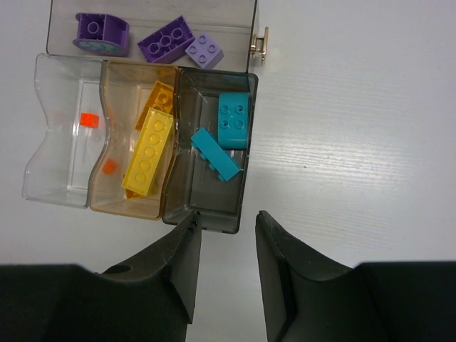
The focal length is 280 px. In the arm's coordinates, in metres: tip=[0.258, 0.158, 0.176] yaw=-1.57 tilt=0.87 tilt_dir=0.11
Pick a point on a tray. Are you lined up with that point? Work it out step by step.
Tray: at (43, 195)
Going straight down, the gripper lands at: (249, 195)
Offset right in the image ≈ -0.236 m
Offset up in the image ≈ 0.003 m
Image right, in the arm's axes = (cos(yaw), sin(yaw)) = (cos(-1.57), sin(-1.57)) = (0.001, -1.000)
Image up, in the arm's axes = (-sin(yaw), cos(yaw)) = (1.000, 0.001)
Move = offset right × image right + offset up × image up = -0.236 × (0.001, -1.000) + 0.003 × (1.000, 0.001) = (0.003, 0.236) m
New position = tip + move = (0.258, 0.158) + (0.003, 0.236) = (0.261, 0.394) m
Distance to move = √(0.003² + 0.236²) = 0.236 m
Lined up (within 0.02 m)? 0.236 ≥ 0.02, so no
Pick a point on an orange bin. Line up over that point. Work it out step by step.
Orange bin: at (135, 96)
Going straight down, the gripper lands at: (249, 195)
Offset right in the image ≈ -0.141 m
Offset up in the image ≈ 0.125 m
Image right, in the arm's axes = (cos(yaw), sin(yaw)) = (cos(-1.57), sin(-1.57)) = (0.001, -1.000)
Image up, in the arm's axes = (-sin(yaw), cos(yaw)) = (1.000, 0.001)
Move = offset right × image right + offset up × image up = -0.141 × (0.001, -1.000) + 0.125 × (1.000, 0.001) = (0.125, 0.141) m
New position = tip + move = (0.258, 0.158) + (0.125, 0.141) = (0.383, 0.299) m
Distance to move = √(0.125² + 0.141²) = 0.188 m
Already lined up (within 0.02 m)? 0.188 ≥ 0.02, so no
